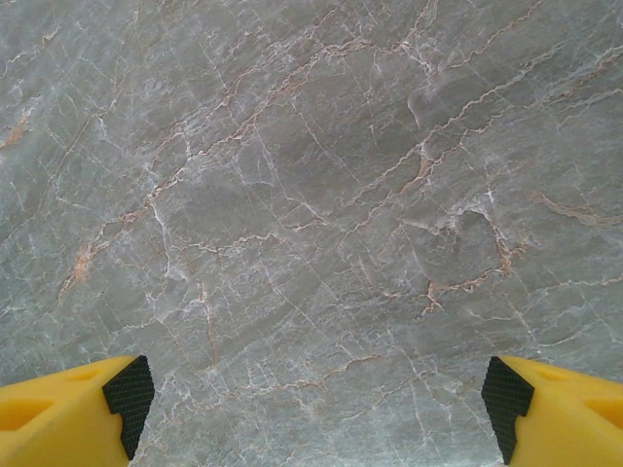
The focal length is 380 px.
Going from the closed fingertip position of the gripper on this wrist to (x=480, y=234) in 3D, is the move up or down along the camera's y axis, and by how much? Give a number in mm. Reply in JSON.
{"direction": "up", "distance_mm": 33}

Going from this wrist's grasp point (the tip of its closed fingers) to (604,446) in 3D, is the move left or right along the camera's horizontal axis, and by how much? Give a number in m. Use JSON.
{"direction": "right", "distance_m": 0.043}

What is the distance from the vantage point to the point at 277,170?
177 mm

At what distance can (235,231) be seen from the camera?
0.603ft

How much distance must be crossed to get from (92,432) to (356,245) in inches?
4.52

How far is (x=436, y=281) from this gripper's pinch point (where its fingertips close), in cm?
7.8

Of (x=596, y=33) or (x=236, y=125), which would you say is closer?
(x=596, y=33)

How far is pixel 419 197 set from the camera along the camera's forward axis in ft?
0.509

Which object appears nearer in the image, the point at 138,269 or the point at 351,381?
the point at 351,381

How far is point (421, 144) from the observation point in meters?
0.155

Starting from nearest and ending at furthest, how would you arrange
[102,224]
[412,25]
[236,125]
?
[412,25], [236,125], [102,224]

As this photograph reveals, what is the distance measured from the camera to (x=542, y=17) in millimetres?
141

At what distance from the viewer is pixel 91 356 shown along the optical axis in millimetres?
214

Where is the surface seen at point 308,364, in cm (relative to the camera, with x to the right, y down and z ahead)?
(-0.3, 6.0, 17.0)

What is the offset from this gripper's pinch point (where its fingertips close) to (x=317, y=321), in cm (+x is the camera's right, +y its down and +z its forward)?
(0.1, 0.5, 7.6)

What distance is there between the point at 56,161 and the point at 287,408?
0.195 m

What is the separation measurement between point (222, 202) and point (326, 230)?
0.181ft

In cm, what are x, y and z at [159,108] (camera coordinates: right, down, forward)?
(-8.3, -6.5, 20.0)

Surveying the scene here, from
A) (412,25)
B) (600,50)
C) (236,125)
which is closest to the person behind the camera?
(600,50)

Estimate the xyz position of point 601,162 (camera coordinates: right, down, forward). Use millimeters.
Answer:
(102, -24, 134)

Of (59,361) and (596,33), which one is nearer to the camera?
(596,33)

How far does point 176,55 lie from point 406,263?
15.7cm

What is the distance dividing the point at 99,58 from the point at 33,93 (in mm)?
56

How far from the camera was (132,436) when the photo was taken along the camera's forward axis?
8.5 centimetres

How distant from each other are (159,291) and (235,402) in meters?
0.069

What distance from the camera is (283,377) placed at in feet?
0.572

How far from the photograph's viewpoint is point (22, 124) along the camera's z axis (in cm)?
23.6
